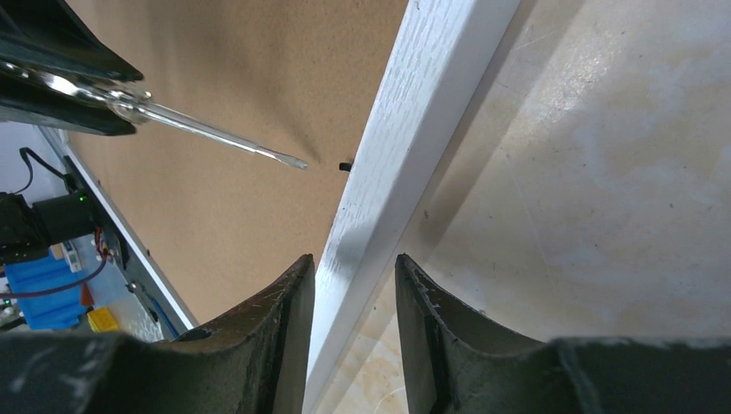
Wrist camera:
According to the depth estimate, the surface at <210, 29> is 7.0 inches from the camera.
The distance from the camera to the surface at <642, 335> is 4.2 inches.
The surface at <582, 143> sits 4.0 inches from the camera.
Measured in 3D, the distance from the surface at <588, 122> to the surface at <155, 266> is 14.9 inches.
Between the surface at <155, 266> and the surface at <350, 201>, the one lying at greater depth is the surface at <155, 266>.
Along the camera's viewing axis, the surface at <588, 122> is 3.9 inches out.
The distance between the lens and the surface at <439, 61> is 3.8 inches.
